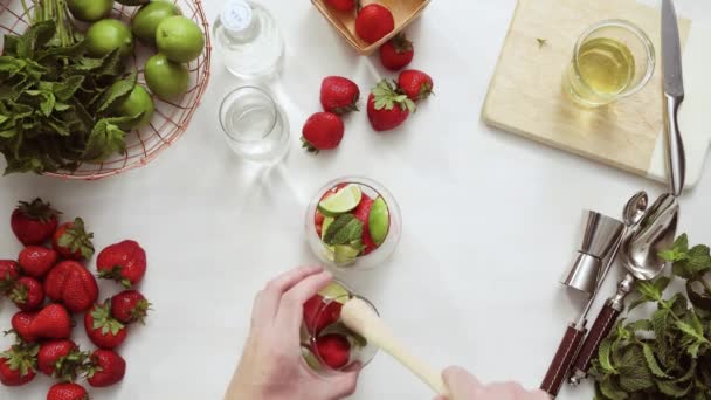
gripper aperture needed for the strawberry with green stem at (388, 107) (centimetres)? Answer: 4.3 cm.
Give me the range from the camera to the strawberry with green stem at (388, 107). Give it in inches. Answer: 37.5 in.
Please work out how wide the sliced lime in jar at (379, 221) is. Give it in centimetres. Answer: 1.9 cm.
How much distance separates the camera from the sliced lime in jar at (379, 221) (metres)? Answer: 0.913 m.
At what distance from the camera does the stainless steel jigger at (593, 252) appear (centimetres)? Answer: 96.4 cm.
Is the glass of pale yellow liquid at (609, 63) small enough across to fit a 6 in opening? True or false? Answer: True.
